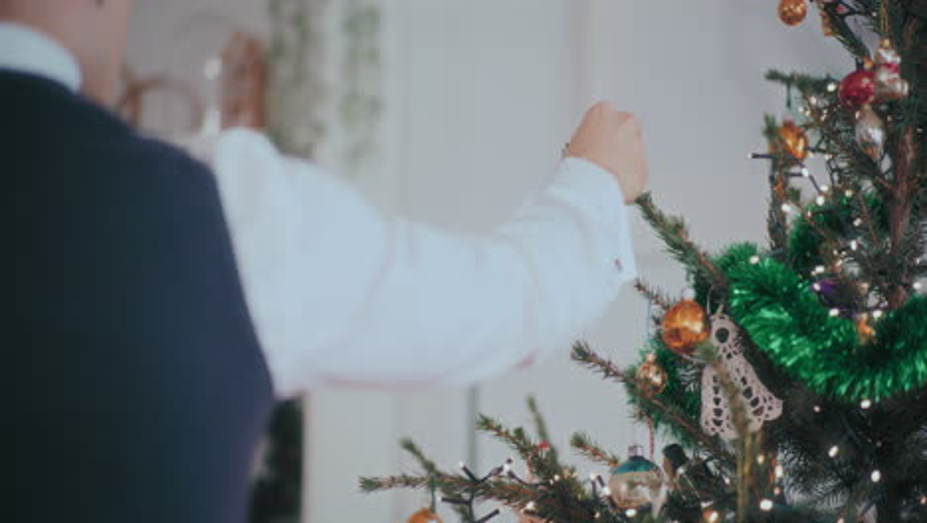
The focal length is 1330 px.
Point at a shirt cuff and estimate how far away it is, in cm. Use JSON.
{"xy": [601, 210], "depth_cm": 121.7}
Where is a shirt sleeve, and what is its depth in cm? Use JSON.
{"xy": [414, 276], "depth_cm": 113.0}
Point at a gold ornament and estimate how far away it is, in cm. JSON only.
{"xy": [890, 74], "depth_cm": 145.1}
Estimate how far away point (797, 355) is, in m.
1.414
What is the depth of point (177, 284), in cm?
106.3
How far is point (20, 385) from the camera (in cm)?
104.7
